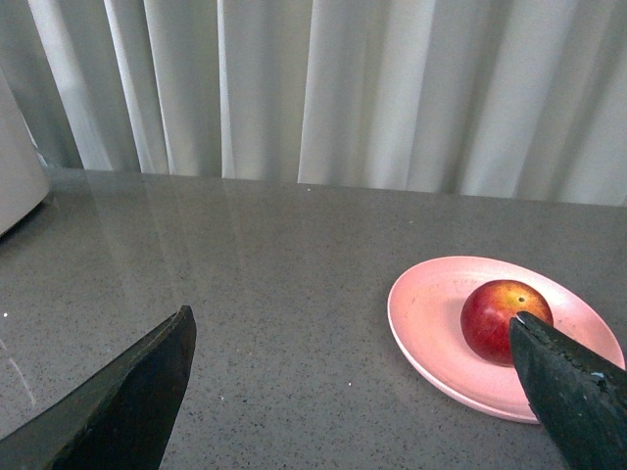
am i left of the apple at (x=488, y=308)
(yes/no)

yes

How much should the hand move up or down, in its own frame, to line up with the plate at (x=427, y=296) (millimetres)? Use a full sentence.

The up/down offset of the plate at (x=427, y=296) from the tool axis, in the gripper's own frame, is 222 mm down.

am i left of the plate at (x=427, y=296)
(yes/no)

yes

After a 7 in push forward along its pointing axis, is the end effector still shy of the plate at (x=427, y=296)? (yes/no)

yes

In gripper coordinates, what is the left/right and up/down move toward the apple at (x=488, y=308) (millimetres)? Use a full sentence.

The alignment correction needed for the apple at (x=488, y=308) in the gripper's frame is 156 mm right and 168 mm down.

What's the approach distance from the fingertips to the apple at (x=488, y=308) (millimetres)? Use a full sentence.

Measured along the approach axis, the fingertips are short of the apple at (x=488, y=308) by 206 mm.

